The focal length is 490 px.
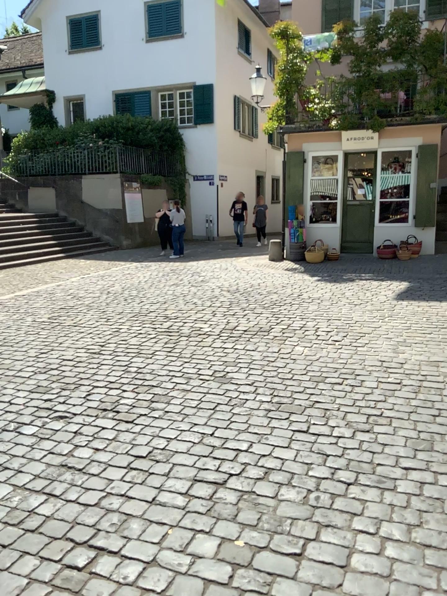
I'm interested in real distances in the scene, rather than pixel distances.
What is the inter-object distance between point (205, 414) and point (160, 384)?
76 centimetres

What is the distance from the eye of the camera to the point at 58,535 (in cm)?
235

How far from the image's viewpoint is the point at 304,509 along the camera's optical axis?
245 cm

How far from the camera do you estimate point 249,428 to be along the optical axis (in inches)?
130

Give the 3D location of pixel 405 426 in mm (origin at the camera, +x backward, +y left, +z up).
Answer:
(-3256, -1190, -855)

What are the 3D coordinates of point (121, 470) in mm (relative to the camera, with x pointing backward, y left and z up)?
(-2885, 603, -1015)

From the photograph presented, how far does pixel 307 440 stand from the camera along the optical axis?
3111mm

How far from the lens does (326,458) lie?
2.89m

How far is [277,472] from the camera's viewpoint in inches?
109

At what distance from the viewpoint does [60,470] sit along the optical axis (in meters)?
2.91

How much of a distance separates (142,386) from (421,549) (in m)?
2.60

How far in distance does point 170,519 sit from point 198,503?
18 cm

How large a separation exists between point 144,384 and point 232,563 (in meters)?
2.28

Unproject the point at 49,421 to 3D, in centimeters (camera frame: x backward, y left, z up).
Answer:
(-358, 127, -91)

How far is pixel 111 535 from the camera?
2.33m

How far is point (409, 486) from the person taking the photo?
2600 mm
